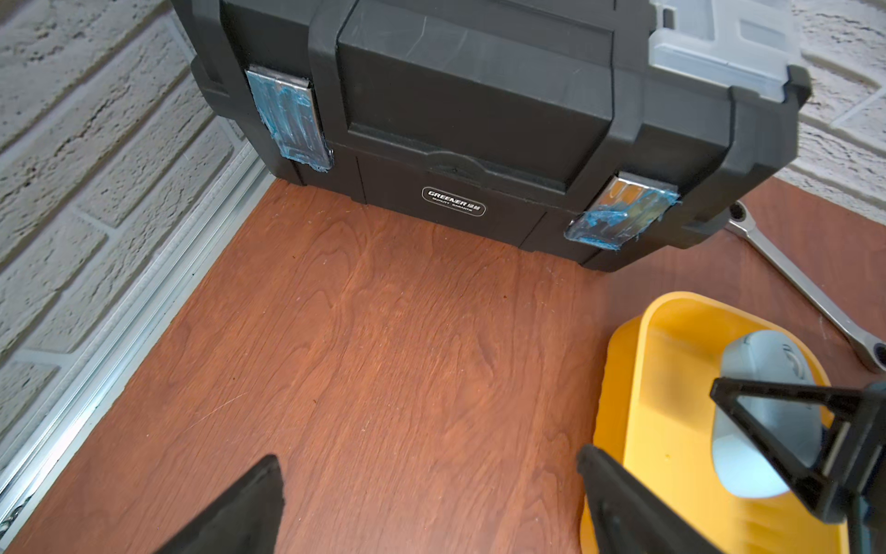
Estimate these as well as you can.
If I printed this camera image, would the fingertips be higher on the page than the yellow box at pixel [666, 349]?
No.

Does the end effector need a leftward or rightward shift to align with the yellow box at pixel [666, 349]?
To bring the tool in line with the yellow box at pixel [666, 349], nudge it right.

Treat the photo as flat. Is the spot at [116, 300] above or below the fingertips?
The spot at [116, 300] appears above the fingertips in the photo.

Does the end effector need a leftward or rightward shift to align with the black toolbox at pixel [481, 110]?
To bring the tool in line with the black toolbox at pixel [481, 110], nudge it right.

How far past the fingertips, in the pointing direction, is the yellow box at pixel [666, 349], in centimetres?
In the gripper's forward direction, the gap from the tips to the yellow box at pixel [666, 349] measures 19.0 centimetres.

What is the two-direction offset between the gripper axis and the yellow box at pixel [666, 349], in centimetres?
The sideways and vertical offset from the gripper's axis to the yellow box at pixel [666, 349] is 23.3 centimetres right and 11.4 centimetres down.

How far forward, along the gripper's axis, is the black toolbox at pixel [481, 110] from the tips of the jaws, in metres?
Counting only the direction the gripper points, the black toolbox at pixel [481, 110] is ahead of the jaw tips by 0.161 metres.

